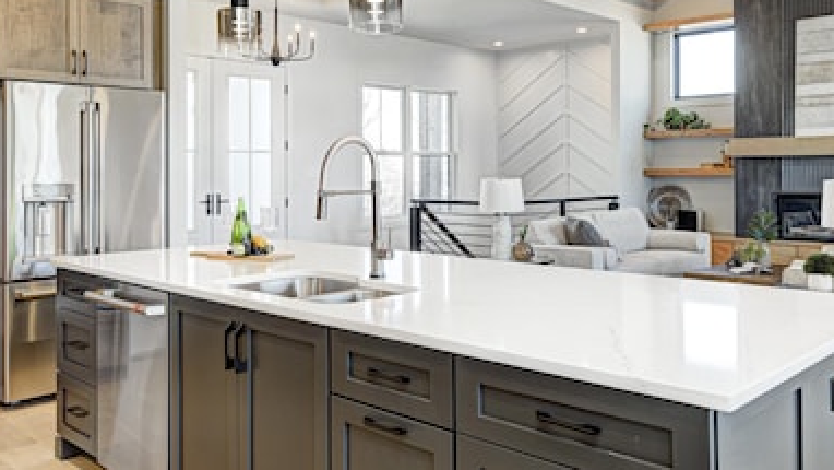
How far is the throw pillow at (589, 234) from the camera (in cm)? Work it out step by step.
Opposite edges: (566, 237), (607, 240)
Physical span: about 33.0 cm
Span in the image = sqrt((607 - 566)^2 + (240 - 237)^2) = 41 px
Focal length: about 780 px
Distance from the camera = focal length * physical span / span in the image = 780 * 33.0 / 41 = 627.8 cm
